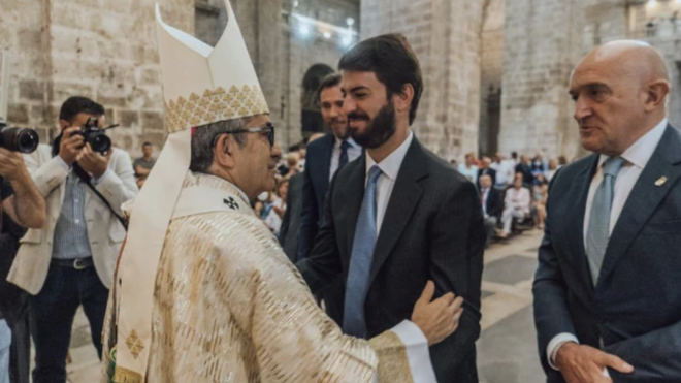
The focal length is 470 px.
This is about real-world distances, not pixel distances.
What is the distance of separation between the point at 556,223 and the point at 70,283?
2.25 meters

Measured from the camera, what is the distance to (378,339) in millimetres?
1100

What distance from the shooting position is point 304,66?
17797 millimetres

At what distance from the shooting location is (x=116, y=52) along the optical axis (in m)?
4.25

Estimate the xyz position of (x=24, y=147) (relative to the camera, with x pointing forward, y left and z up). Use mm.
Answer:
(1718, 1165, 163)

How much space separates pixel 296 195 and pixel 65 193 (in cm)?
128

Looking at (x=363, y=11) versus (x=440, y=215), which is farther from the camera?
(x=363, y=11)

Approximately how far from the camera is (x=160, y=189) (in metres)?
1.06

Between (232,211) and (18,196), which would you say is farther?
(18,196)

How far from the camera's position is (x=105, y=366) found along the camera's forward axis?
1196 mm

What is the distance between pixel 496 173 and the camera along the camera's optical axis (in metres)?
9.53

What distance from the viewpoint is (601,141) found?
55.3 inches

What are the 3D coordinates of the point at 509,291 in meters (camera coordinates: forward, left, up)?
(4.70, -1.70, -1.01)

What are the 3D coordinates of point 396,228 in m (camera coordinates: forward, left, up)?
(1.41, -0.17, -0.11)

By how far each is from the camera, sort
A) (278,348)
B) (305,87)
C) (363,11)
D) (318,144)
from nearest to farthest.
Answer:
(278,348) → (318,144) → (363,11) → (305,87)

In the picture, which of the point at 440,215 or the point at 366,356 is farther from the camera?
the point at 440,215

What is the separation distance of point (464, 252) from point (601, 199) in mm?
468

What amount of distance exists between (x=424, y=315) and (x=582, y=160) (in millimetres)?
876

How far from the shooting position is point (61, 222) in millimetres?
2367

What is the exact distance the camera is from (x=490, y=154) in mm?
21406

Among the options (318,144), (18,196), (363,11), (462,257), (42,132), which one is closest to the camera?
(462,257)

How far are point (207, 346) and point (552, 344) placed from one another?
3.56 ft

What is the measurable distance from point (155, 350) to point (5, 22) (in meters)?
4.02
